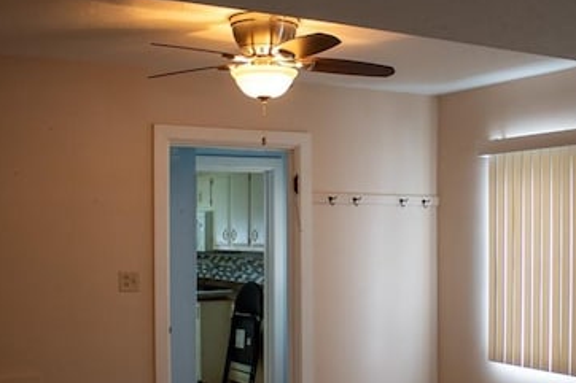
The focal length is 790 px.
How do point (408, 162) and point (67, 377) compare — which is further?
point (408, 162)

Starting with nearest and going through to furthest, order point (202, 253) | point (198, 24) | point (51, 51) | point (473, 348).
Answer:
point (198, 24)
point (51, 51)
point (473, 348)
point (202, 253)

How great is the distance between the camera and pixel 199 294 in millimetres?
7382

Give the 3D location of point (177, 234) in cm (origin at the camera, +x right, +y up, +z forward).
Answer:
(-74, -29, 538)

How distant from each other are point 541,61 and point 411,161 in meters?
1.31

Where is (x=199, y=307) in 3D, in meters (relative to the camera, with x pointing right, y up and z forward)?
(-0.81, -1.07, 7.32)

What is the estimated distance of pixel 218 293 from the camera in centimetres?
744

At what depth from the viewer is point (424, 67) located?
433 centimetres

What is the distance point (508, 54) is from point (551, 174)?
2.50ft

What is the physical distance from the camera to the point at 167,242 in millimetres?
4472

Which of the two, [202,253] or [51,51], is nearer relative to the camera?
[51,51]

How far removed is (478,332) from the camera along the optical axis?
4865 millimetres

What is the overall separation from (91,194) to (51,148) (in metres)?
0.31

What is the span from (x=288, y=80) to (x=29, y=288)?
191 cm

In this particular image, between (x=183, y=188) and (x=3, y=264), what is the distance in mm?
1555

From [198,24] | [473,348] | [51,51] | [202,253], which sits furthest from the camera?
[202,253]

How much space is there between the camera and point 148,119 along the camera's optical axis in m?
4.49

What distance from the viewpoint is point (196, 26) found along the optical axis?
353 cm

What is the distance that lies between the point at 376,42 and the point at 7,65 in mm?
1921

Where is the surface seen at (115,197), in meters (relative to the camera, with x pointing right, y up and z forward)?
(-0.93, -0.04, 4.39)

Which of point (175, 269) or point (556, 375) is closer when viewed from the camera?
point (556, 375)

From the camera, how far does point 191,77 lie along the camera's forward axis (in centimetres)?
457

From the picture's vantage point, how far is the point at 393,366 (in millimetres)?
5043
